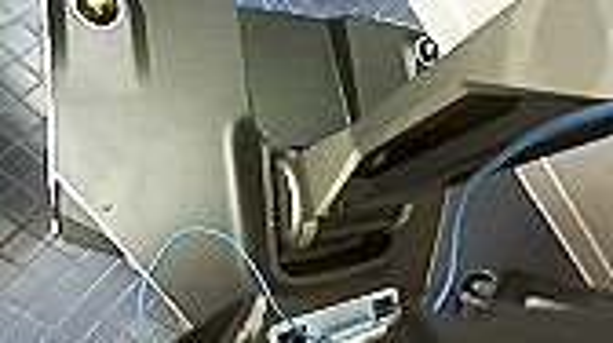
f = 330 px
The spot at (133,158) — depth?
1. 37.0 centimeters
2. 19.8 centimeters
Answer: 1. 37.0 centimeters
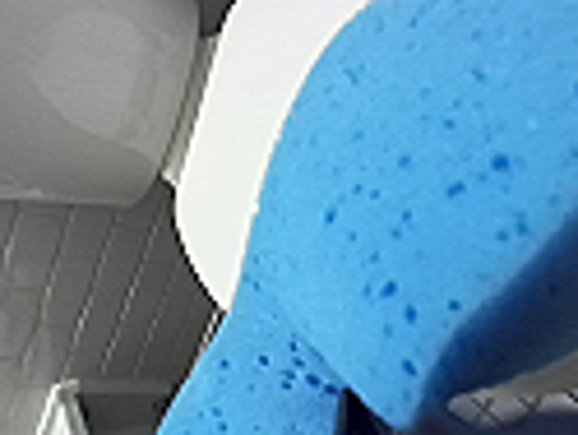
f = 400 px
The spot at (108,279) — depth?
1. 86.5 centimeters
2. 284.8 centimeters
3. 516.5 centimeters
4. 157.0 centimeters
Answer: 1. 86.5 centimeters
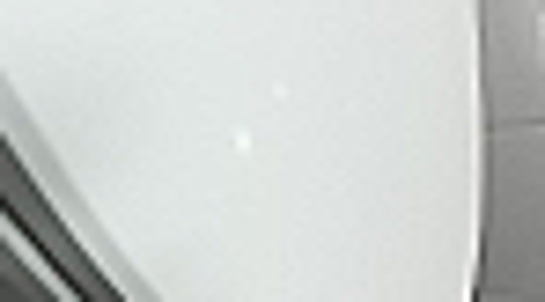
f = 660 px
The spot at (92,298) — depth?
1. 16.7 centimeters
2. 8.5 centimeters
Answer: 1. 16.7 centimeters
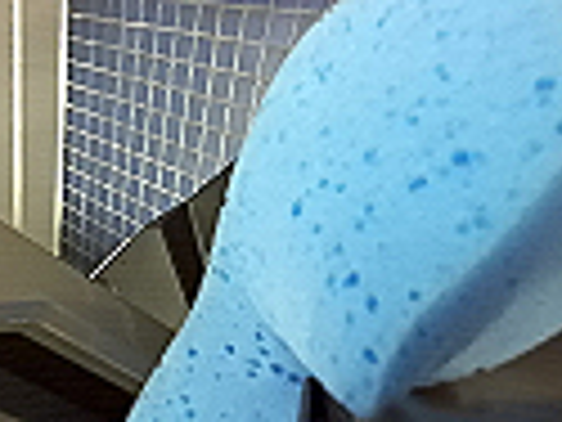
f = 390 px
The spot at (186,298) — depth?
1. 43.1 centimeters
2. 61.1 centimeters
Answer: 1. 43.1 centimeters
